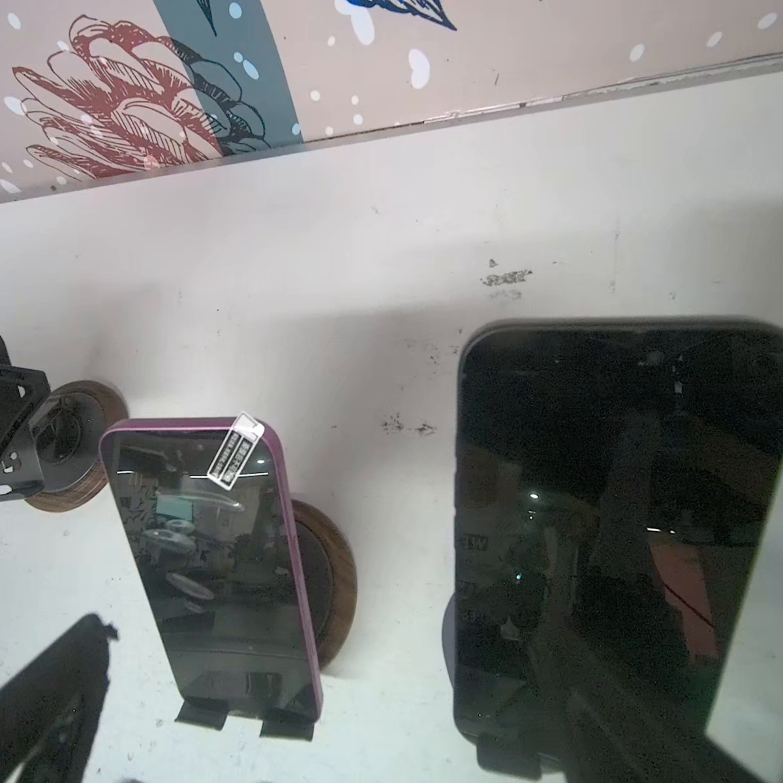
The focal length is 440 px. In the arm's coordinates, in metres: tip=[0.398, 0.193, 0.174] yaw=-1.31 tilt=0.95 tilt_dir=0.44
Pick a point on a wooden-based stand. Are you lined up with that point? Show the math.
Wooden-based stand: pixel (329, 589)
Going straight down, the gripper lands at: (398, 623)
Offset right in the picture ~ -0.035 m
Offset up in the picture ~ 0.017 m
Picture right, in the arm's axes = (cos(yaw), sin(yaw)) = (cos(-1.31), sin(-1.31)) = (0.258, -0.966)
Picture up, in the arm's axes = (-sin(yaw), cos(yaw)) = (0.966, 0.258)
Move = offset right * picture right + offset up * picture up = -0.035 * (0.258, -0.966) + 0.017 * (0.966, 0.258) = (0.007, 0.038) m
Target = tip + move = (0.398, 0.193) + (0.007, 0.038) = (0.405, 0.231) m
Distance to move = sqrt(0.007**2 + 0.038**2) = 0.039 m
Lined up (within 0.02 m)? 0.039 >= 0.02, so no
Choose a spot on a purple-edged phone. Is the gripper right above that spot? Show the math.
Purple-edged phone: pixel (218, 563)
Going straight down, the gripper lands at: (398, 623)
Offset right in the picture ~ -0.059 m
Offset up in the picture ~ 0.022 m
Picture right, in the arm's axes = (cos(yaw), sin(yaw)) = (cos(-1.31), sin(-1.31)) = (0.258, -0.966)
Picture up, in the arm's axes = (-sin(yaw), cos(yaw)) = (0.966, 0.258)
Move = offset right * picture right + offset up * picture up = -0.059 * (0.258, -0.966) + 0.022 * (0.966, 0.258) = (0.006, 0.063) m
Target = tip + move = (0.398, 0.193) + (0.006, 0.063) = (0.404, 0.256) m
Distance to move = sqrt(0.006**2 + 0.063**2) = 0.063 m
Lined up (within 0.02 m)? 0.063 >= 0.02, so no
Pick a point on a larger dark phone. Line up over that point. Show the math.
Larger dark phone: pixel (618, 529)
Going straight down, the gripper lands at: (398, 623)
Offset right in the picture ~ 0.072 m
Offset up in the picture ~ 0.022 m
Picture right, in the arm's axes = (cos(yaw), sin(yaw)) = (cos(-1.31), sin(-1.31)) = (0.258, -0.966)
Picture up, in the arm's axes = (-sin(yaw), cos(yaw)) = (0.966, 0.258)
Move = offset right * picture right + offset up * picture up = 0.072 * (0.258, -0.966) + 0.022 * (0.966, 0.258) = (0.040, -0.064) m
Target = tip + move = (0.398, 0.193) + (0.040, -0.064) = (0.438, 0.129) m
Distance to move = sqrt(0.040**2 + (-0.064)**2) = 0.075 m
Lined up to begin with (within 0.02 m)? 0.075 >= 0.02, so no
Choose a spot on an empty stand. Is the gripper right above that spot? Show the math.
Empty stand: pixel (72, 441)
Going straight down, the gripper lands at: (398, 623)
Offset right in the picture ~ -0.226 m
Offset up in the picture ~ 0.113 m
Picture right, in the arm's axes = (cos(yaw), sin(yaw)) = (cos(-1.31), sin(-1.31)) = (0.258, -0.966)
Picture up, in the arm's axes = (-sin(yaw), cos(yaw)) = (0.966, 0.258)
Move = offset right * picture right + offset up * picture up = -0.226 * (0.258, -0.966) + 0.113 * (0.966, 0.258) = (0.051, 0.247) m
Target = tip + move = (0.398, 0.193) + (0.051, 0.247) = (0.449, 0.440) m
Distance to move = sqrt(0.051**2 + 0.247**2) = 0.252 m
Lined up (within 0.02 m)? 0.252 >= 0.02, so no
